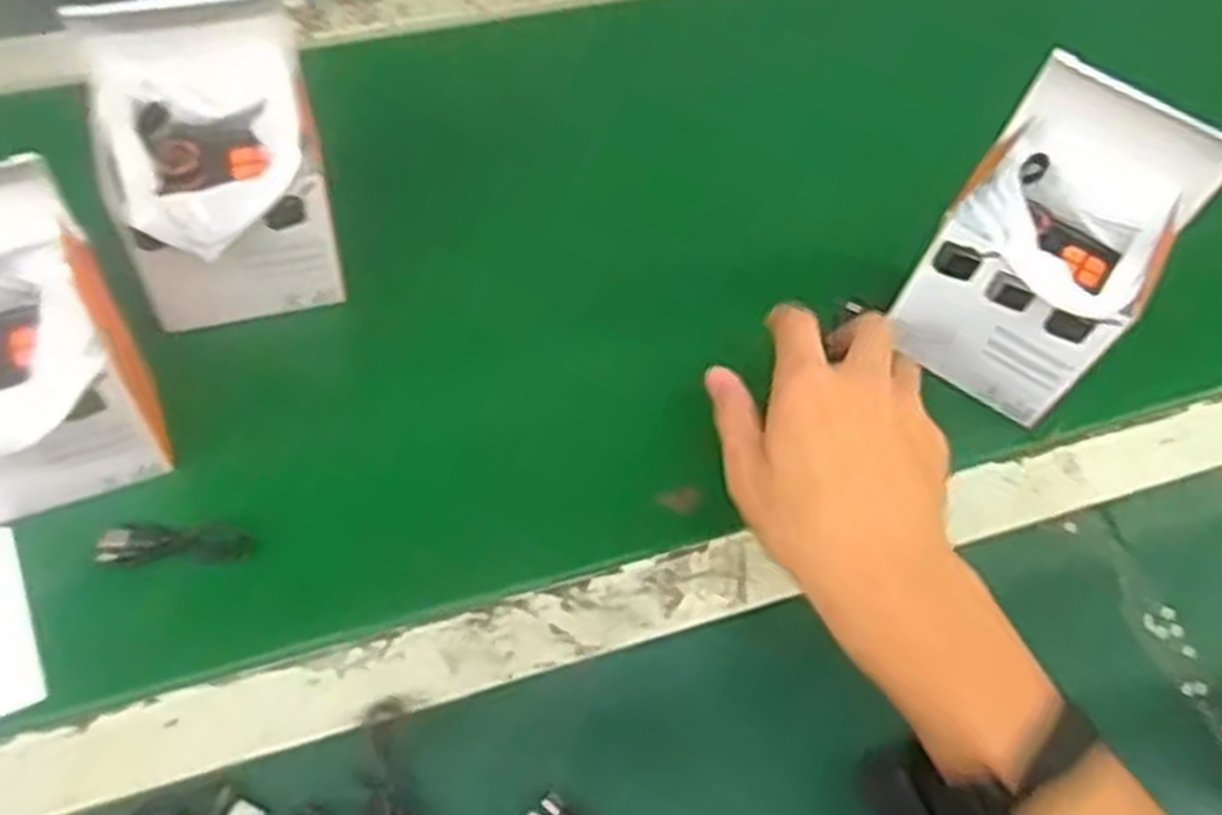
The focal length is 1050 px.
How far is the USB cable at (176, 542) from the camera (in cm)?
51.1
